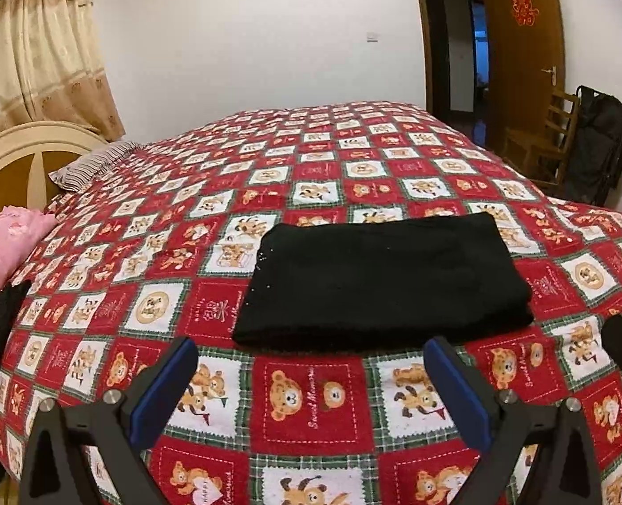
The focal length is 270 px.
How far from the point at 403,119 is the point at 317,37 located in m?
1.479

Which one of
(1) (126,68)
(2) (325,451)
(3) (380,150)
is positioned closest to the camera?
(2) (325,451)

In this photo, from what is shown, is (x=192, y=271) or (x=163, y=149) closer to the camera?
(x=192, y=271)

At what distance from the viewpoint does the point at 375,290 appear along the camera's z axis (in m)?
0.237

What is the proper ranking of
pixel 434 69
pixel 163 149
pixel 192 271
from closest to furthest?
pixel 192 271, pixel 163 149, pixel 434 69

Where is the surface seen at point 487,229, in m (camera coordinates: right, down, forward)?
(0.200, -0.028, 0.260)

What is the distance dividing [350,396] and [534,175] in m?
2.002

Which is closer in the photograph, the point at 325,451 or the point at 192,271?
the point at 325,451

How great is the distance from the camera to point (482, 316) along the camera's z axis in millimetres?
199

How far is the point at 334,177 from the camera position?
1.623ft

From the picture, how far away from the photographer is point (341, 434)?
0.557 ft

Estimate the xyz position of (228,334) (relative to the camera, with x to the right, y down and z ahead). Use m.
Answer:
(-0.082, 0.082, 0.254)

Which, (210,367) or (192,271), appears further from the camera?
(192,271)

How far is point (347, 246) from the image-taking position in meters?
0.284

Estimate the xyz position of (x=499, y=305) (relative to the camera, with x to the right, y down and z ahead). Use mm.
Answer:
(170, 47, 199)

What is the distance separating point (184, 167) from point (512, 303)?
83.8cm

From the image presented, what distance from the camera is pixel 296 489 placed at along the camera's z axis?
13.8 cm

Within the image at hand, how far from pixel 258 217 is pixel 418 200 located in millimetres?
255

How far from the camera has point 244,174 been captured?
564 millimetres

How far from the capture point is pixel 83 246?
474 millimetres

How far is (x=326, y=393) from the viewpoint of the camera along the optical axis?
0.199 m

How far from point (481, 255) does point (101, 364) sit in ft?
1.447

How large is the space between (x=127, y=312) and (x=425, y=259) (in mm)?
365
